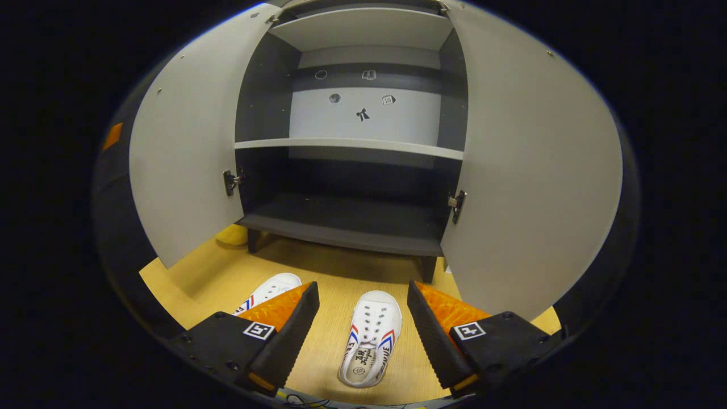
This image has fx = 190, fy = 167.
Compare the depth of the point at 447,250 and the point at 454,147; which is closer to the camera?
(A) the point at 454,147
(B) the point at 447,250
(B)
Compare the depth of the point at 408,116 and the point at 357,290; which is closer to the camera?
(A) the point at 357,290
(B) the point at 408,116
(A)
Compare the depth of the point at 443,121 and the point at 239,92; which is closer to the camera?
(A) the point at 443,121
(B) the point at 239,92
(B)
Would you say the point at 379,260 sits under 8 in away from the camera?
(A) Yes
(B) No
(B)
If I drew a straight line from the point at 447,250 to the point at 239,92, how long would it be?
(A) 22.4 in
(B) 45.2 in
(A)
